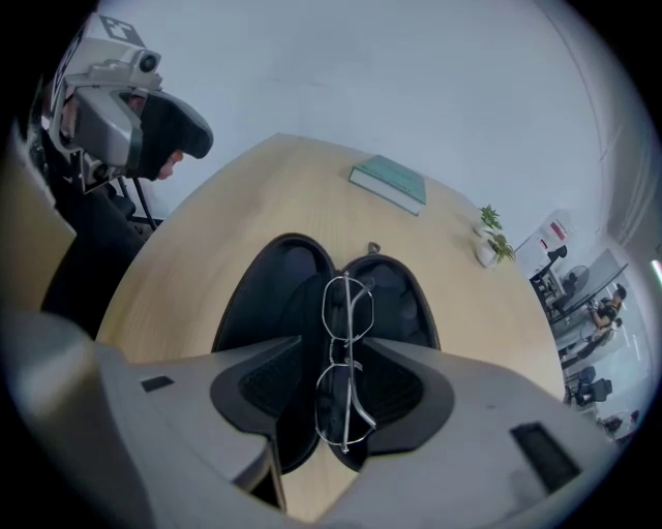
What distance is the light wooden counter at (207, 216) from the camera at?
17.3 centimetres
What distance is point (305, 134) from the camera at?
58.3 centimetres
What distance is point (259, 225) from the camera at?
18.4 centimetres
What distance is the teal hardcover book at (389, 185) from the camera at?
29.8 centimetres
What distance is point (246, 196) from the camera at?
21.4 centimetres
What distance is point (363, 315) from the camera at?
13.1 centimetres
